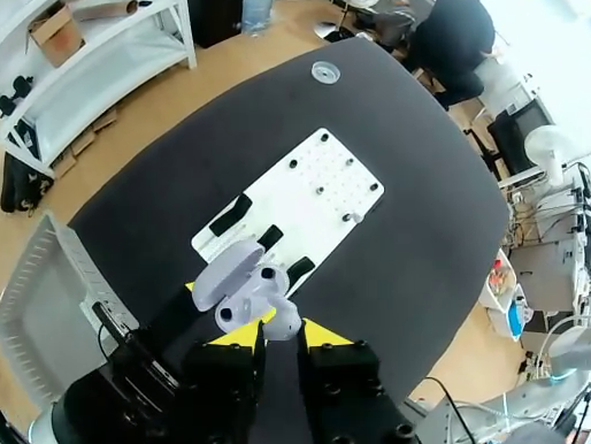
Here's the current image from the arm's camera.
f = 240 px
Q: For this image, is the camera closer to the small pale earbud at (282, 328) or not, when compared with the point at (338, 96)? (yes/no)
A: Yes
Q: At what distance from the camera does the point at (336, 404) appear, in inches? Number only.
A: 2.3
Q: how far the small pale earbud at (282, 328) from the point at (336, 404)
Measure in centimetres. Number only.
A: 5.0
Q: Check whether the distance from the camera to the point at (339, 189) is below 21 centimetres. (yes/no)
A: No
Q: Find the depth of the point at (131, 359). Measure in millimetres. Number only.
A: 110
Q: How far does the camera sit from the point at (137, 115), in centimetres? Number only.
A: 110.5
